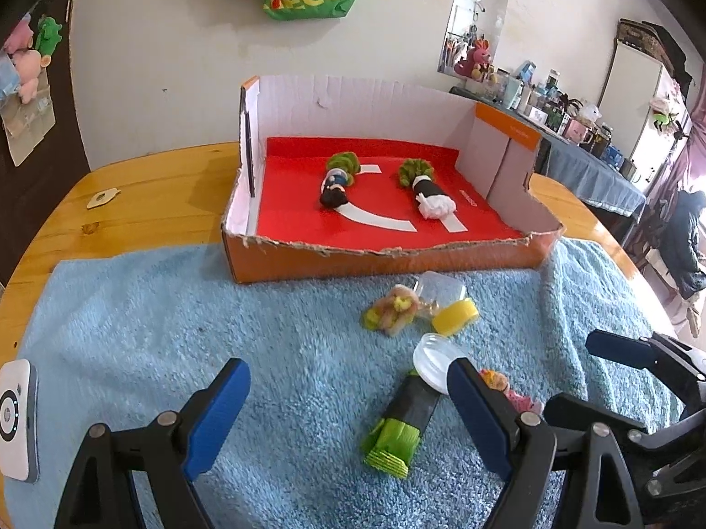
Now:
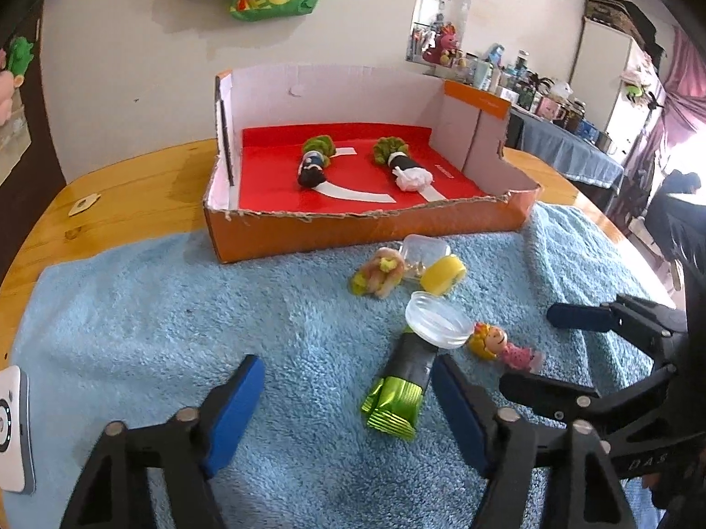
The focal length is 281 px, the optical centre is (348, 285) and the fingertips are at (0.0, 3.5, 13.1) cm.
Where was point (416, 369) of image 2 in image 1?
[416, 412]
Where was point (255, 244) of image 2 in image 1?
[271, 269]
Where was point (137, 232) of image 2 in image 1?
[155, 237]
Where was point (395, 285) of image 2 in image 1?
[407, 323]
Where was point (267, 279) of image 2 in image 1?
[281, 306]
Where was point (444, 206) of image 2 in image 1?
[464, 248]
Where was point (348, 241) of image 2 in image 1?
[364, 271]
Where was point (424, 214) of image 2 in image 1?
[443, 253]
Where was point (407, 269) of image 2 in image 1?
[420, 308]
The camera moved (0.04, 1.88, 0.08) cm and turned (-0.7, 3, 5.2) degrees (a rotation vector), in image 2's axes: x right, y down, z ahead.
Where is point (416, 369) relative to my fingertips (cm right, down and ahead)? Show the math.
Same point in image 1: (416, 412)
Lens distortion: too large to triangulate
Depth ≈ 12.9 cm
Right of the camera ≈ 3.3 cm
Down from the camera ≈ 4.1 cm
Offset = (right, down, depth) − fingertips = (3.3, 4.1, 12.9) − (0.0, 3.5, 13.1) = (3.3, 0.6, -0.2) cm
Between the fingers? maybe
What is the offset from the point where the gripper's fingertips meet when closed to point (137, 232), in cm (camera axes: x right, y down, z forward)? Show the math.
Same point in image 1: (155, 237)
Lens distortion: too large to triangulate
Depth ≈ 20.0 cm
Right of the camera ≈ -19.2 cm
Down from the camera ≈ -4.8 cm
Offset = (right, down, depth) − fingertips = (-19.2, -4.8, 20.0) − (0.0, 3.5, 13.1) = (-19.2, -8.3, 6.9) cm
Between the fingers? no
